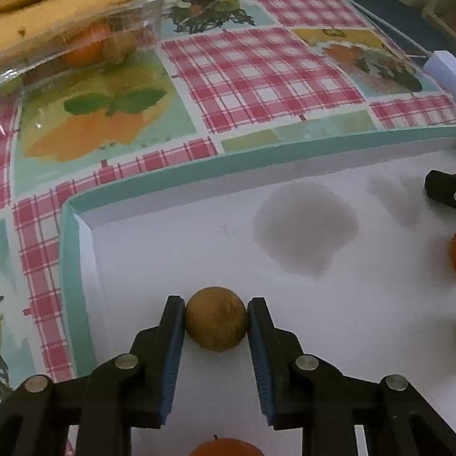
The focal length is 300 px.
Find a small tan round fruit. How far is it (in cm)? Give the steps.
Pixel: (216, 315)
Edge pixels: (216, 286), (216, 351)
Apparent size = 351 - 286 = 65 px
Real size ≈ 2.5 cm
Depth = focal length · real size / apparent size = 300 · 2.5 / 65 = 11.5 cm
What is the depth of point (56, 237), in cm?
14.3
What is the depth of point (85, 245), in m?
0.132
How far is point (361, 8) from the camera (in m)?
0.270
